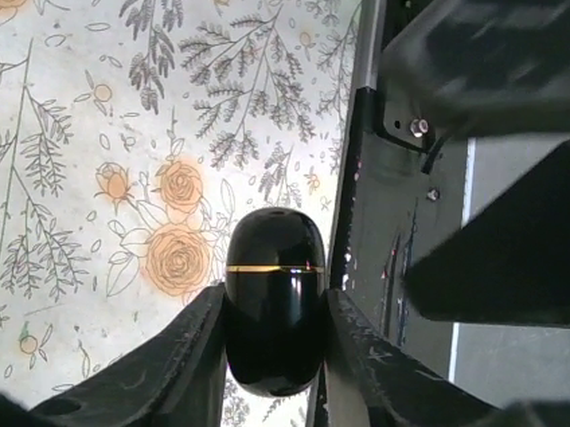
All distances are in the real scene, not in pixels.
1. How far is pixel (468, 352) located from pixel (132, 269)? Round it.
I'd say 29 centimeters.
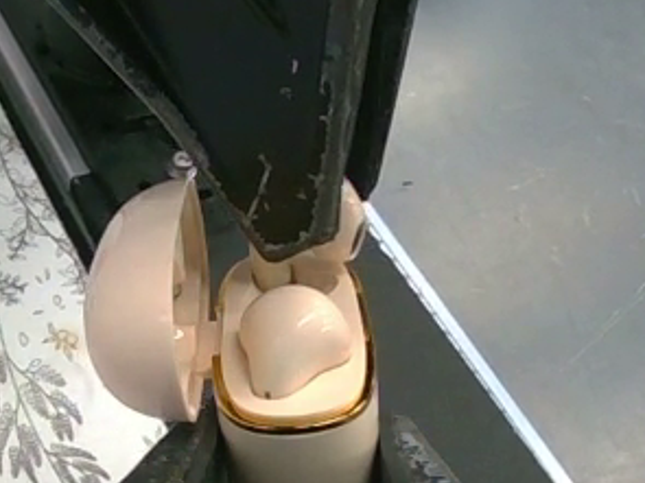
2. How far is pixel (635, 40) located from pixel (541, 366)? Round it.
I'd say 29 centimeters.
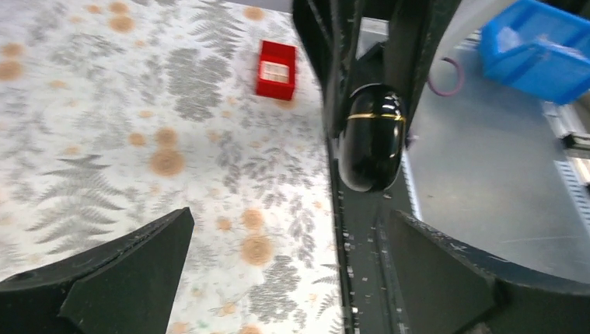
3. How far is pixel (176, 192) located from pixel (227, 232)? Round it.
I'd say 9 centimeters.
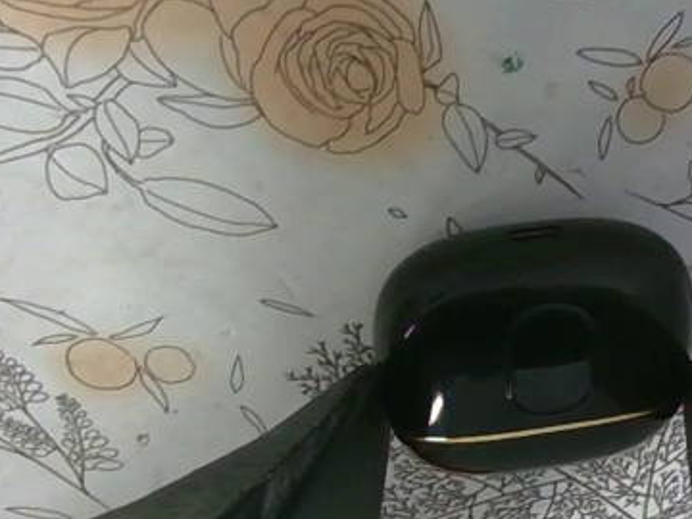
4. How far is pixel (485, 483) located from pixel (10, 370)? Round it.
I'd say 9 centimeters.
